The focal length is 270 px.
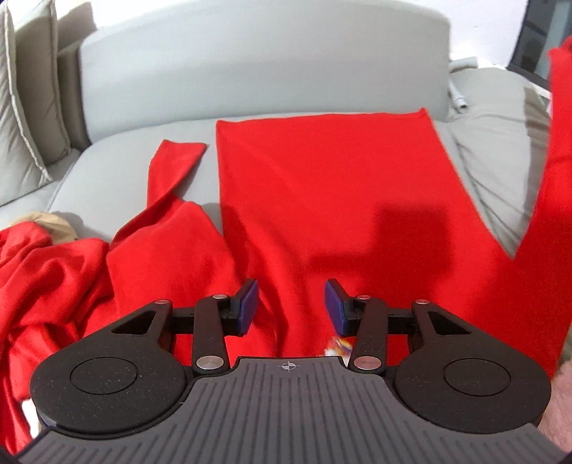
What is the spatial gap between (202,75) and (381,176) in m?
0.378

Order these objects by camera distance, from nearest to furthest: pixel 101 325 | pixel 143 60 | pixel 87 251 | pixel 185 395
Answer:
pixel 185 395 → pixel 101 325 → pixel 87 251 → pixel 143 60

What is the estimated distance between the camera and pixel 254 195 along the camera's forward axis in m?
0.346

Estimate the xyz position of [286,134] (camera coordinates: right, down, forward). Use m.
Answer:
(-0.006, -0.150, 0.416)

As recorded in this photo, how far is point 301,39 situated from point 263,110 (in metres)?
0.161

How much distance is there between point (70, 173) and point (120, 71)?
241 mm

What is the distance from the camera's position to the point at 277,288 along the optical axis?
260 millimetres

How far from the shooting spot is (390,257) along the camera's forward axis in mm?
286

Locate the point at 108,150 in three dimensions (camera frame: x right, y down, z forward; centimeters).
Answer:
(-37.3, -15.6, 43.3)

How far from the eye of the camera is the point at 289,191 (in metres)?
0.347

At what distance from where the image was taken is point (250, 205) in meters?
0.336

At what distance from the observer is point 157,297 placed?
0.199 meters

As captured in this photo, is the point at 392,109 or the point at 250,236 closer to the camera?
the point at 250,236

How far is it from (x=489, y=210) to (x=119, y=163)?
658 millimetres

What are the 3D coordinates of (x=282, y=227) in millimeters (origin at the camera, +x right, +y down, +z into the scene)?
(-9, 1, 316)

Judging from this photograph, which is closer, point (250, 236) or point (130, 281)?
point (130, 281)

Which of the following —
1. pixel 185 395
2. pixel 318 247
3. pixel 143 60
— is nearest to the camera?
pixel 185 395

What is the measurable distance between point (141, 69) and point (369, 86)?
18.25 inches

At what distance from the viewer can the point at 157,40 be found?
0.376 metres

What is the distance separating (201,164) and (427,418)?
41.1 centimetres

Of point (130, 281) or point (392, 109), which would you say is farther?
point (392, 109)

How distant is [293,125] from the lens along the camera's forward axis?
43.1 cm

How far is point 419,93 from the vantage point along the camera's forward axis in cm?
45.7
